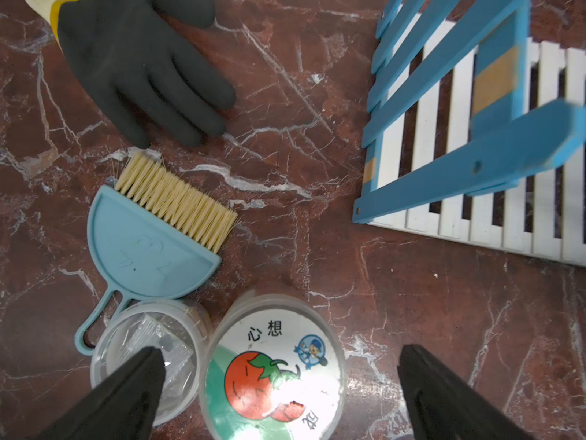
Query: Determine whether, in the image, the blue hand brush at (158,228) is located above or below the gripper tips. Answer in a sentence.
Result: The blue hand brush at (158,228) appears above the gripper tips in the image.
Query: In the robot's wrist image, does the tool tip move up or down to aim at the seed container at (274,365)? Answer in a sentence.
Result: To line up on the seed container at (274,365), the camera view shows the gripper should go down.
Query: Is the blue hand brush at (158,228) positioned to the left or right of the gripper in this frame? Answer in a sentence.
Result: To line up with the blue hand brush at (158,228), the gripper must shift left.
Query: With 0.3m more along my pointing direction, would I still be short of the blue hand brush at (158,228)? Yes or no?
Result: no
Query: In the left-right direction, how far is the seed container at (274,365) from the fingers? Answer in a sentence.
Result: Taken left-right from the claw, the seed container at (274,365) is located 0.004m left.
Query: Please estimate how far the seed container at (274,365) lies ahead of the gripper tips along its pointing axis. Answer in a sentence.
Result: Along the tool axis, the seed container at (274,365) sits beyond the tool tip by 0.025m.
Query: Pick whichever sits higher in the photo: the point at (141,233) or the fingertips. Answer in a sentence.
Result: The point at (141,233) is higher in the photo.
